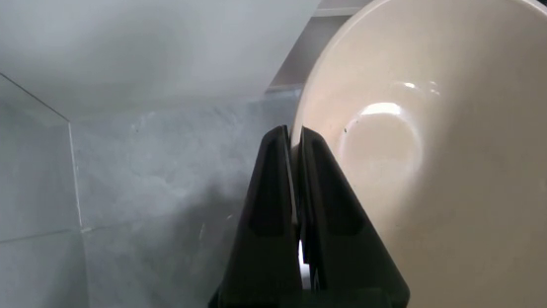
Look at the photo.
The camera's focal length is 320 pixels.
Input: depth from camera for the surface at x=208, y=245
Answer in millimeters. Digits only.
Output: 757
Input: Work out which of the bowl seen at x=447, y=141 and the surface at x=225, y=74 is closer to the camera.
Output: bowl seen at x=447, y=141
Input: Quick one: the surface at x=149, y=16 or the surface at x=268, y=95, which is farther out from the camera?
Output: surface at x=268, y=95
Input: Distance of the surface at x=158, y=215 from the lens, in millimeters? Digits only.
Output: 738
